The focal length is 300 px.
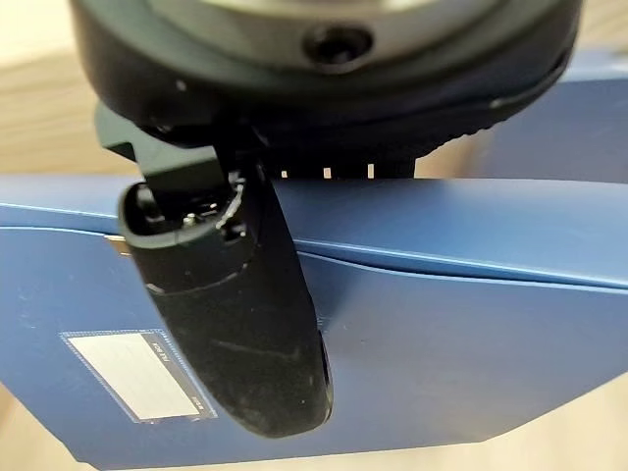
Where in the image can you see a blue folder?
(471,333)

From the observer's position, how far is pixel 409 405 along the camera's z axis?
5.62 inches

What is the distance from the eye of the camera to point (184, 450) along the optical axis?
19.8 cm

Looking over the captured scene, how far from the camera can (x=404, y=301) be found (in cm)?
8.9

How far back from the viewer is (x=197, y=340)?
0.07 metres

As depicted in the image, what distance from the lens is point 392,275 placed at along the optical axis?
8.1cm

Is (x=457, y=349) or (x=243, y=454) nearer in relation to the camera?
(x=457, y=349)

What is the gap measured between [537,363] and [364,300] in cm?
7.3

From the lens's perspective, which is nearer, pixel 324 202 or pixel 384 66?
pixel 384 66

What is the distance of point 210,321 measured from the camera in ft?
0.21

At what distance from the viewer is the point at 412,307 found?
3.57 inches

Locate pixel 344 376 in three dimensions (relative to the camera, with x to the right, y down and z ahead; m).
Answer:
(0.014, 0.055, 0.124)

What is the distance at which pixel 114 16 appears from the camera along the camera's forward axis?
1.65 inches

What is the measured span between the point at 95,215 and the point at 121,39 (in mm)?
55

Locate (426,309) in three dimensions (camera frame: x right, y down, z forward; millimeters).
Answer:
(35, 20, 91)

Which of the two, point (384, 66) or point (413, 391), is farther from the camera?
point (413, 391)

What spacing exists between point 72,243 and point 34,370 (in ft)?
0.31

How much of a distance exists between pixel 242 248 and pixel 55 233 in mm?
70
